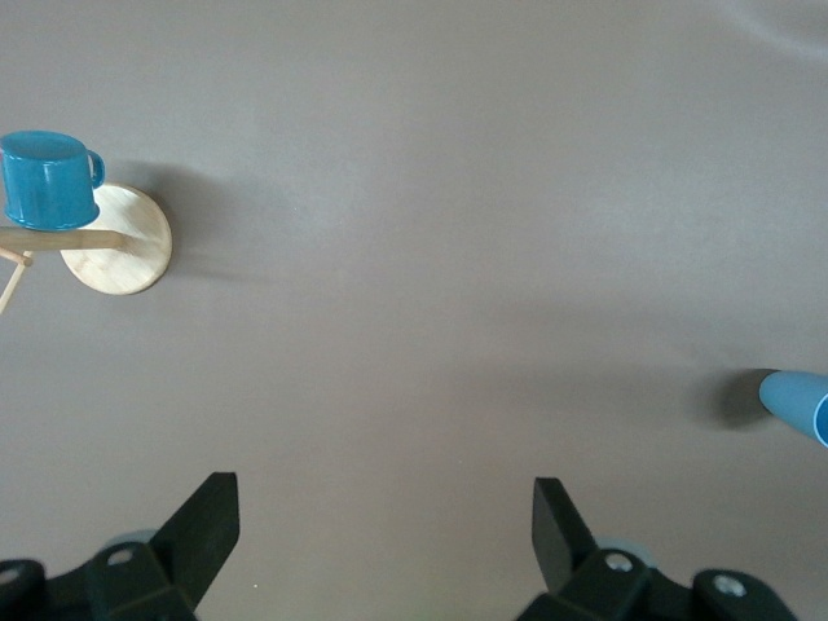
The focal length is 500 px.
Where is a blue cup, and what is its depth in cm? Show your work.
Pixel: (53, 174)
Edge pixels: (52, 132), (52, 229)
Span in pixels = 229 − 132 = 97 px
Real span ≈ 9.0 cm
Depth = focal length × real span / span in pixels = 500 × 9.0 / 97 = 46.4 cm
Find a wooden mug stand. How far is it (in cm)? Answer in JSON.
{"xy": [119, 252], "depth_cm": 59.2}
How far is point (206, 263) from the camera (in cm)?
60.8
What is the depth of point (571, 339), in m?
0.626
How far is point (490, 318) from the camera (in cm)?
62.2
